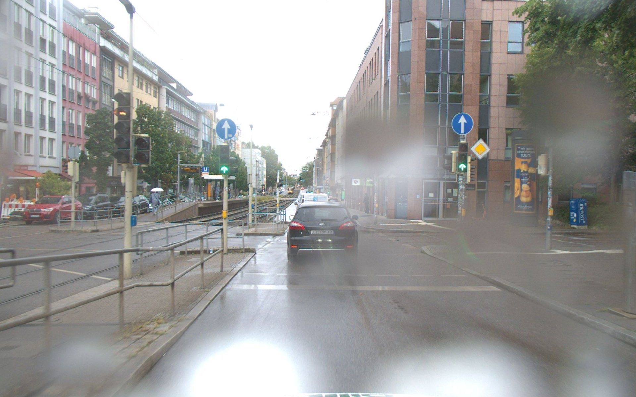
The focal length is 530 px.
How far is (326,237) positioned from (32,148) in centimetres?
3661

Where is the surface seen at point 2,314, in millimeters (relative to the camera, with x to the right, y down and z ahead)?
(-4504, 1595, 7516)

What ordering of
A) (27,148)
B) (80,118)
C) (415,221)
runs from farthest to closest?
(80,118)
(27,148)
(415,221)

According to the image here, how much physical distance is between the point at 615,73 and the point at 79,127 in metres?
44.3

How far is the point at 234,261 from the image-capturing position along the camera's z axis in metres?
13.3

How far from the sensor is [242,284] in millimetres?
9758

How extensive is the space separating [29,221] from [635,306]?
3543 centimetres

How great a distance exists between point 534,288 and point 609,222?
18794mm

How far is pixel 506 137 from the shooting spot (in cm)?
3501

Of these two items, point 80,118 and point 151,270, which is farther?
point 80,118

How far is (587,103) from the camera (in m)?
25.7

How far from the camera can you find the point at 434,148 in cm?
3487

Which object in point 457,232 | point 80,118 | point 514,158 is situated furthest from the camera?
point 80,118

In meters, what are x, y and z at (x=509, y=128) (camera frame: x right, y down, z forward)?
(10.56, -3.59, 30.38)

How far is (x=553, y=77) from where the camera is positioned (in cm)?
2850

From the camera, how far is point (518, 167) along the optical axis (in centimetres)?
2801

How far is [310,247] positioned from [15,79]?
34921 millimetres

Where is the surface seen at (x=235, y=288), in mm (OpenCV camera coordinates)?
(-1558, 1574, 9441)

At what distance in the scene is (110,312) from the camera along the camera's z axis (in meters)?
7.46

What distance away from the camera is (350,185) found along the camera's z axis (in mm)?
66247

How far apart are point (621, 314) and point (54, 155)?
4648 cm

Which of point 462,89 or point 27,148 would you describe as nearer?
point 462,89
